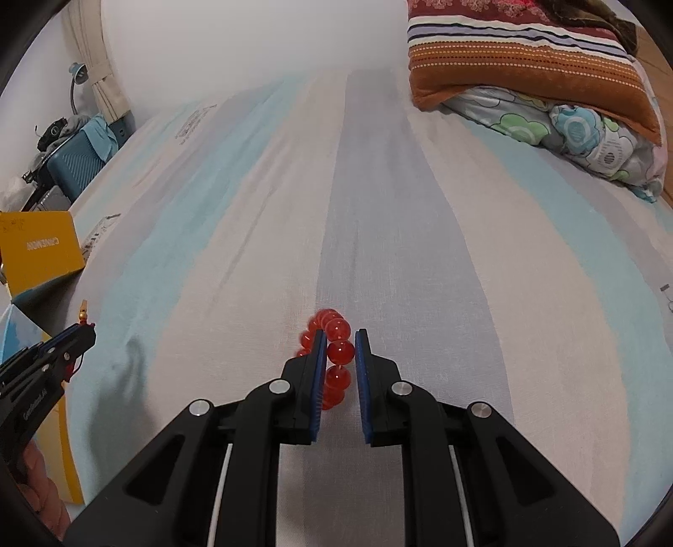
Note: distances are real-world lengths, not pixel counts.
Operator: How long would a straight line from the point at 311,273 to the point at 519,245 be? Use a full sentence.
Robot: The distance of the point at 311,273 from the point at 519,245 is about 227 millimeters.
Operator: What's the 3D distance the point at 146,306 to the point at 348,200? Use a full sentence.
Robot: The point at 348,200 lies at a distance from the point at 146,306 of about 275 millimeters.
Operator: Looking at this photo, is the point at 224,159 or the point at 146,306 farther from where the picture was taken? Use a full sentence.
Robot: Of the point at 224,159 and the point at 146,306, the camera is farther from the point at 224,159.
Operator: Tell me the depth offset from the point at 348,200 to the point at 459,69. Use a full sentence.
Robot: From the viewpoint, the point at 459,69 is farther than the point at 348,200 by approximately 89 millimeters.
